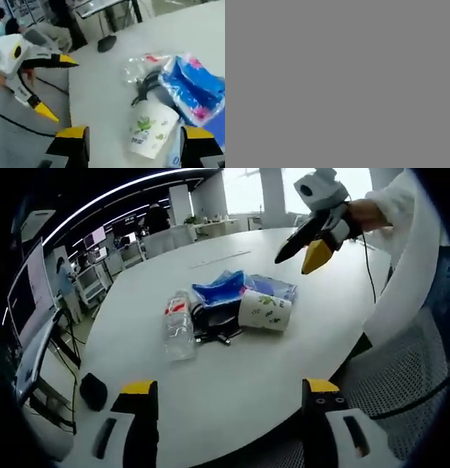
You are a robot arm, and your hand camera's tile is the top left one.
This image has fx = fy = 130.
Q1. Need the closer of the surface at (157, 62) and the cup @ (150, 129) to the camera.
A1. The cup @ (150, 129).

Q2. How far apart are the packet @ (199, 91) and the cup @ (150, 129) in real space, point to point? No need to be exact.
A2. 113 millimeters.

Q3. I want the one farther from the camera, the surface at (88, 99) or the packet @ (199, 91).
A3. The surface at (88, 99).

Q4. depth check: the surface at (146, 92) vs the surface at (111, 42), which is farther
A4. The surface at (111, 42).

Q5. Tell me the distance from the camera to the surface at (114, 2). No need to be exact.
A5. 476 millimeters.

